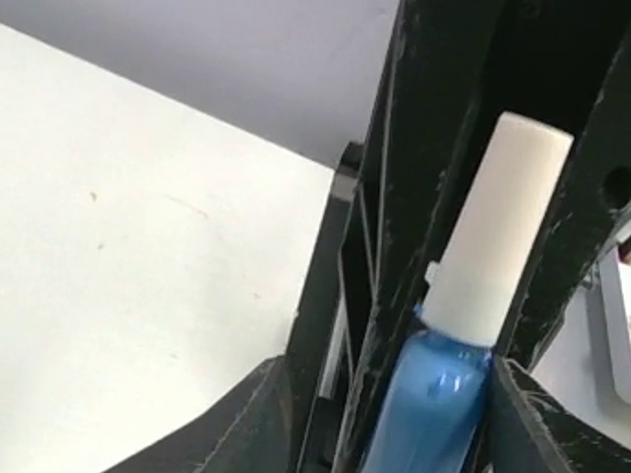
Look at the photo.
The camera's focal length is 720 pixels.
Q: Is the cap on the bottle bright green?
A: No, it's white.
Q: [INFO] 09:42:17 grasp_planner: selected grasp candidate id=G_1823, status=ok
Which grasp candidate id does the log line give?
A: The grasp candidate id in the log line is G_1823.
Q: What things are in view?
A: A capped bottle, dark gripper parts, a pale surface
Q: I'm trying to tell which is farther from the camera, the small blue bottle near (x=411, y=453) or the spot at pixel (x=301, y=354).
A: the spot at pixel (x=301, y=354)
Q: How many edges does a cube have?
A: Twelve edges
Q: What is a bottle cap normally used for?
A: It closes a bottle so that the contents don't spill or leak.
